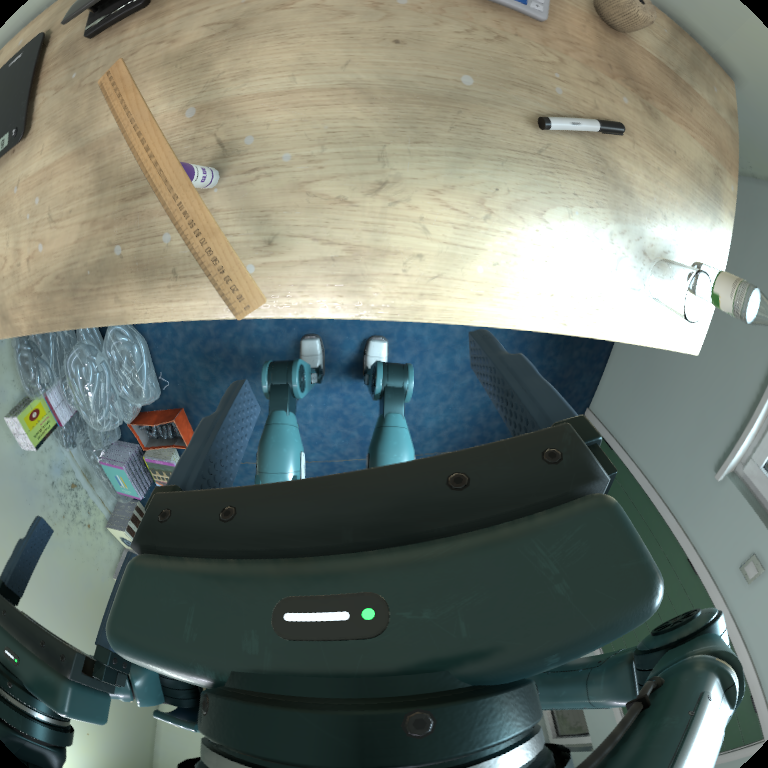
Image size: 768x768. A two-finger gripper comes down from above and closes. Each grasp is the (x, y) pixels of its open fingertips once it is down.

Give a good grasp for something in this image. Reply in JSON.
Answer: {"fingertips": [[579, 112], [585, 139]]}

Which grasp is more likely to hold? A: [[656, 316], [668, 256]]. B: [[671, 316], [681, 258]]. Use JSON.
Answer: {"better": "B", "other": "slips"}

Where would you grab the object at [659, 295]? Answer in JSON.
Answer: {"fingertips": [[667, 314], [684, 258]]}

